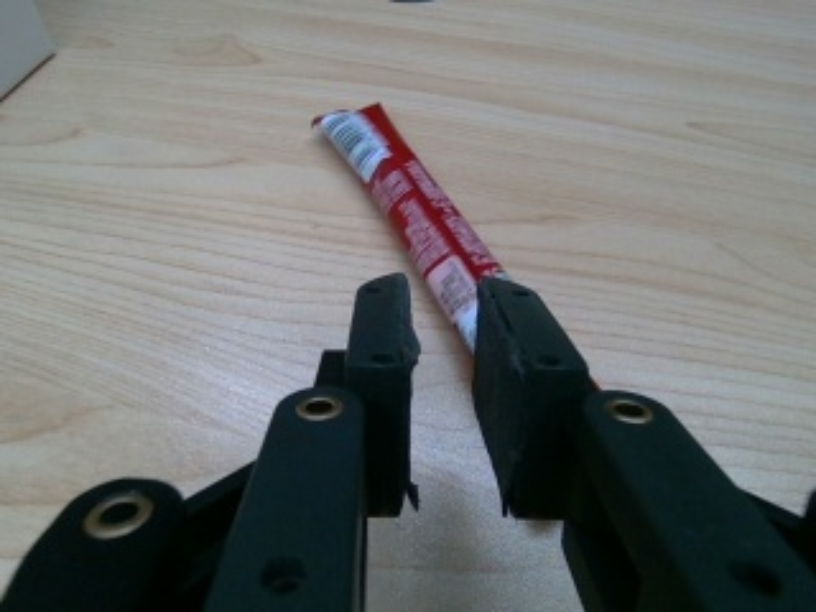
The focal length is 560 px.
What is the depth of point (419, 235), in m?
0.153
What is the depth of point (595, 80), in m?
0.226
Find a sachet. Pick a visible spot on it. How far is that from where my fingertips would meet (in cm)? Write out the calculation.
Where the fingertips would meet: pixel (440, 348), depth ≈ 11.2 cm
Sachet: pixel (406, 207), depth ≈ 16.0 cm
Ahead = object depth - fingertip depth = 16.0 - 11.2 = 4.8 cm
Right of the fingertips ≈ -0.6 cm
Down from the fingertips ≈ -3.7 cm
Straight-line distance = sqrt(ahead^2 + right^2 + down^2) = sqrt(4.8^2 + (-0.6)^2 + (-3.7)^2) = 6.1 cm
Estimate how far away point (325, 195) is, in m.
0.183
